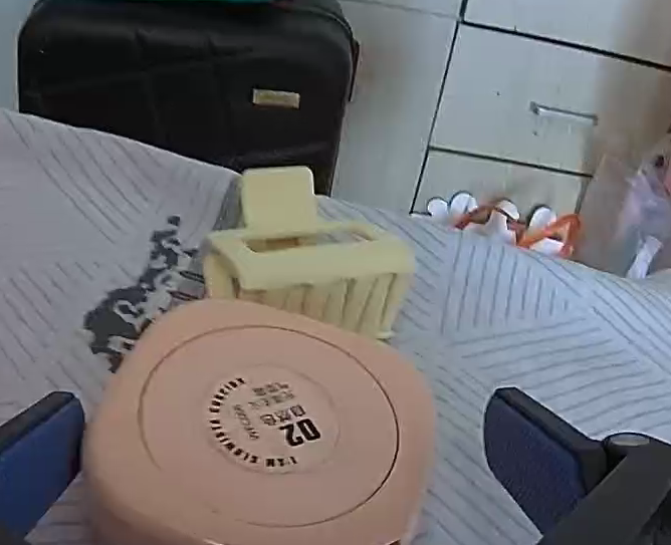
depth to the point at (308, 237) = 21.7 centimeters
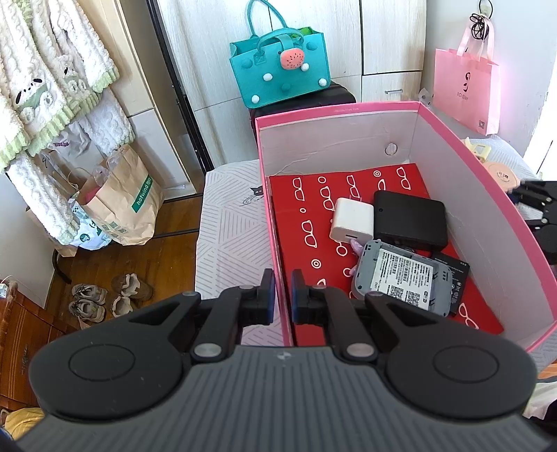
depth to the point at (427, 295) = 20.1 centimeters
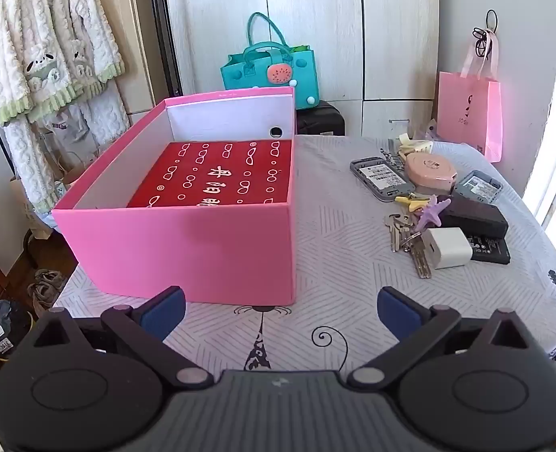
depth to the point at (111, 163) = 29.0 centimeters
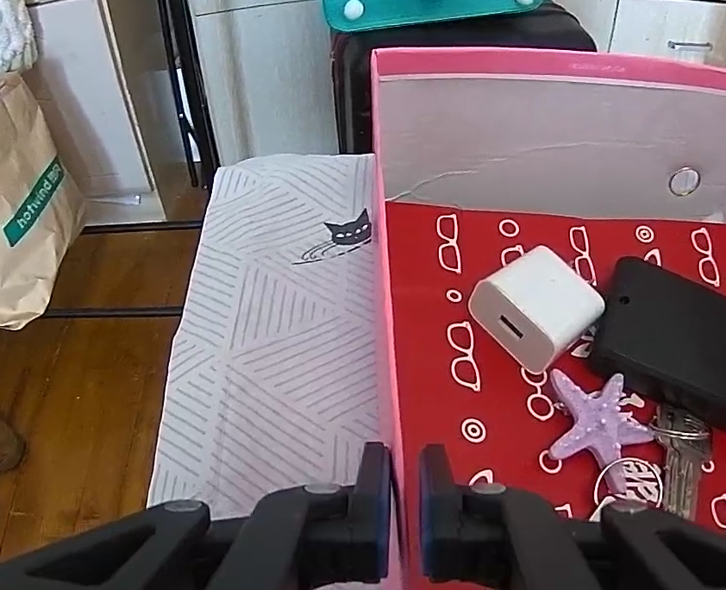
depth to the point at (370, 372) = 27.6 centimeters
